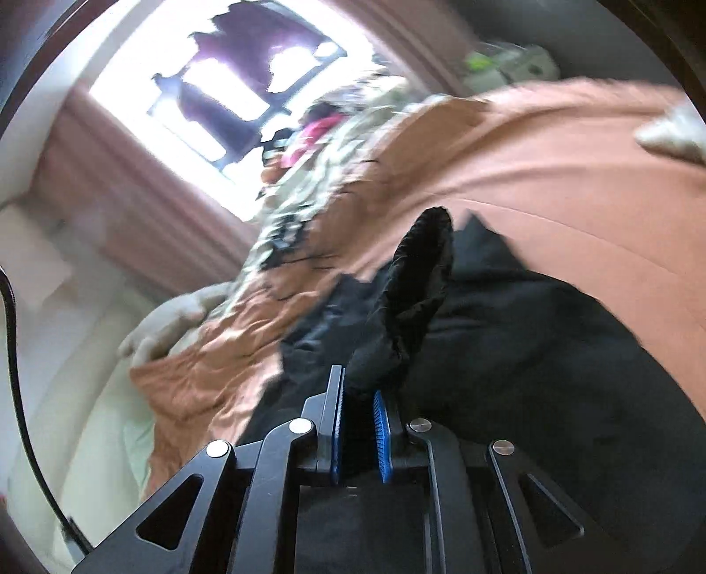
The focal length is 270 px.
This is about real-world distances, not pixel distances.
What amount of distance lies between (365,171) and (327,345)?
1.350ft

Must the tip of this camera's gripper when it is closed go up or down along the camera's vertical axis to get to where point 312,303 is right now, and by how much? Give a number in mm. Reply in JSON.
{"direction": "up", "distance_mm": 41}

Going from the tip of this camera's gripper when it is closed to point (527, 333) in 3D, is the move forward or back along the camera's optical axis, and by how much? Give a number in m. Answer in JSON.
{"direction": "forward", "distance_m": 0.043}

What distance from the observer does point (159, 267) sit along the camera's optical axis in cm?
128.4

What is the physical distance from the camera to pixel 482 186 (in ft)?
1.18

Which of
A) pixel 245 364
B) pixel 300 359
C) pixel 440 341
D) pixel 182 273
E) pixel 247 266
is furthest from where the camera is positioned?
pixel 182 273

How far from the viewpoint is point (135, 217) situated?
1.09m

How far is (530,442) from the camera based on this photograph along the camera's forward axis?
133mm

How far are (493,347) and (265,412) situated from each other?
1.171 feet

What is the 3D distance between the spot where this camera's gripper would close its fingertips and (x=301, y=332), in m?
0.36

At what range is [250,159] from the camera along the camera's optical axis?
5.735 ft

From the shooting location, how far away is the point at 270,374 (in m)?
0.52

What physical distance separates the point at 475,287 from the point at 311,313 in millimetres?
325

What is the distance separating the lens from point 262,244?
104.8 centimetres

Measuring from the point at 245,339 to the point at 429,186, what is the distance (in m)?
0.54

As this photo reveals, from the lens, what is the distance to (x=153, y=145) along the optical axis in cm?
100.6

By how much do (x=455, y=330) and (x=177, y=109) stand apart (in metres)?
2.02

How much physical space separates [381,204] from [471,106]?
383 mm

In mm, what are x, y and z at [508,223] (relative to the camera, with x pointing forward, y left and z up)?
(281, -178, 98)

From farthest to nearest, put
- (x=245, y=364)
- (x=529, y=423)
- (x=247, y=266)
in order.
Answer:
(x=247, y=266) > (x=245, y=364) > (x=529, y=423)

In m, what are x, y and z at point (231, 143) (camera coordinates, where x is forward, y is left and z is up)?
(1.365, 0.796, 1.017)

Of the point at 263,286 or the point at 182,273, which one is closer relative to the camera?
the point at 263,286

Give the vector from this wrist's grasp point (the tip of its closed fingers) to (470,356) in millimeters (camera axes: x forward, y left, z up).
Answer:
(65, -85, -2)

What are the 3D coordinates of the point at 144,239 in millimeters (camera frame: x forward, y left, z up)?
(1171, 1222, 377)

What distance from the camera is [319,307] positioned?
0.47 meters

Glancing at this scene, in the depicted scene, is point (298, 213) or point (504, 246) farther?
point (298, 213)
